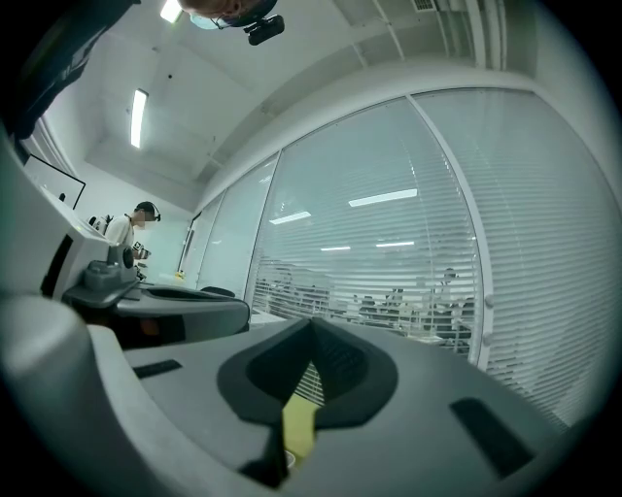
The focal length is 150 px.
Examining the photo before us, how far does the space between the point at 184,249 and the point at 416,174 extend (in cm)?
390.6

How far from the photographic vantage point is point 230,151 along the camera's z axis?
232.4 cm

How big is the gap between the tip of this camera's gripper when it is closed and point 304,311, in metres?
0.52

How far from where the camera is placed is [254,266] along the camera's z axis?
842 millimetres

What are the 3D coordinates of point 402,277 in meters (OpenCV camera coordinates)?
(0.288, 0.097, 0.415)

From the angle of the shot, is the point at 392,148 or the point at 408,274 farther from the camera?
the point at 392,148

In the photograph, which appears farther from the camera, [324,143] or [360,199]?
[324,143]

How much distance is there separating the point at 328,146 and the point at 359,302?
899 mm

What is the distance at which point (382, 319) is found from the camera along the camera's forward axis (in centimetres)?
41.0

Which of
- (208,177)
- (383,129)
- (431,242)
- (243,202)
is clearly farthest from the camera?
(208,177)

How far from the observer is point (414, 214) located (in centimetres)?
44.3

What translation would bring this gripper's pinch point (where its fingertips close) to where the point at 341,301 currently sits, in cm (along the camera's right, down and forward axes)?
(11.6, 14.6, 39.9)

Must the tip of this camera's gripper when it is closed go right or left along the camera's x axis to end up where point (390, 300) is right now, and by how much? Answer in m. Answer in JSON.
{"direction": "right", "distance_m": 0.256}

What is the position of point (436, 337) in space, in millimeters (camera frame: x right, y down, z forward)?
(359, 261, 303)

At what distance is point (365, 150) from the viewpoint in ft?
2.10

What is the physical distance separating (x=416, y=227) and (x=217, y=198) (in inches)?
93.99

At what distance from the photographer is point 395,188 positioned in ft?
1.66

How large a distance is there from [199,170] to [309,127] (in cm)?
305.1

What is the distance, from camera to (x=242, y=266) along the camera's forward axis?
905mm

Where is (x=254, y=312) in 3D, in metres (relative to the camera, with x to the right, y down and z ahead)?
(-0.316, 0.364, 0.743)

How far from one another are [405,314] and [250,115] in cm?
279.9

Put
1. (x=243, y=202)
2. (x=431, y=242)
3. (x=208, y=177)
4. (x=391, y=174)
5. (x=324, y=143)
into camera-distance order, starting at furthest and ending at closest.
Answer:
1. (x=208, y=177)
2. (x=243, y=202)
3. (x=324, y=143)
4. (x=391, y=174)
5. (x=431, y=242)

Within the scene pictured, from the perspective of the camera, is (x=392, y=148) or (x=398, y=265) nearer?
(x=398, y=265)

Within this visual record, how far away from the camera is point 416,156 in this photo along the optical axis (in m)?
0.48

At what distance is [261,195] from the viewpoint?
1.06 meters

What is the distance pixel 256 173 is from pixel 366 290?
56.03 inches

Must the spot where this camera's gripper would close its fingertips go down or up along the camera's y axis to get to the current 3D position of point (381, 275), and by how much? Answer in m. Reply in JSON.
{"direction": "down", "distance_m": 0.043}
